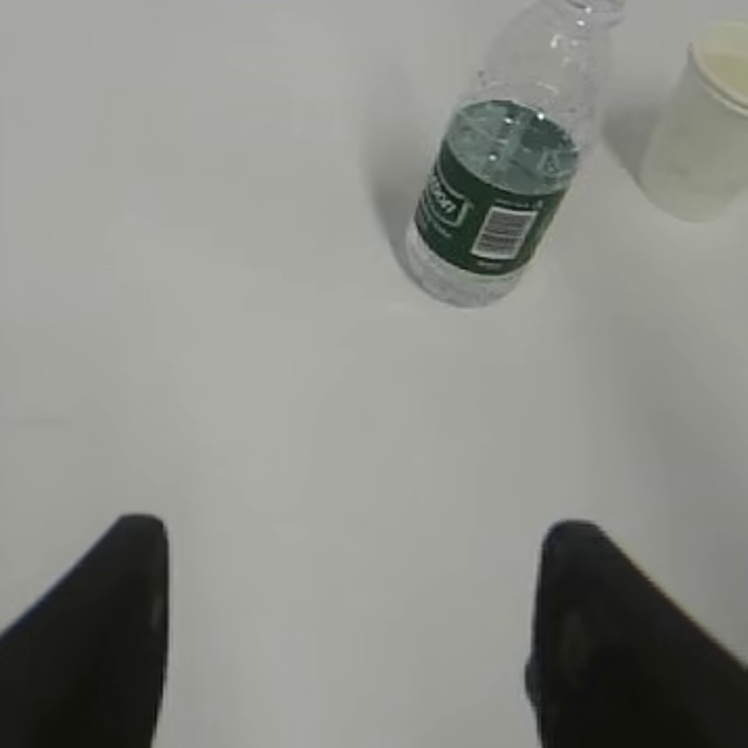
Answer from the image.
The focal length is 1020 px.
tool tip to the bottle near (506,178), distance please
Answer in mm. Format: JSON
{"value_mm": 322}
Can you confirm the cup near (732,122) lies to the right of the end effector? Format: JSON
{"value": true}
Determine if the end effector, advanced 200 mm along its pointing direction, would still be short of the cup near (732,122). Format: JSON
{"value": true}
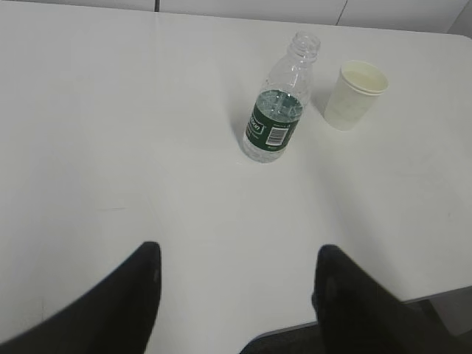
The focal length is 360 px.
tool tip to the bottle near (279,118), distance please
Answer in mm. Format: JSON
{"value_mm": 321}
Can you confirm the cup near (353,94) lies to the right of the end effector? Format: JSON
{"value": true}
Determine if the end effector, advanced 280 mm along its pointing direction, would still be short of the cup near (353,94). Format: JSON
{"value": true}
